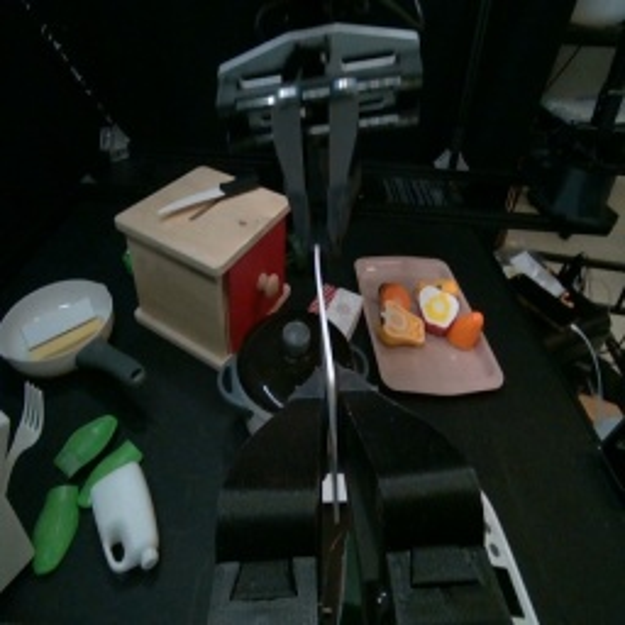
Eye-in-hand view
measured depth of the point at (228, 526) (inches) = 2.7
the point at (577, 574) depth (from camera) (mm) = 312
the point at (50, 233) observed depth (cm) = 59.4
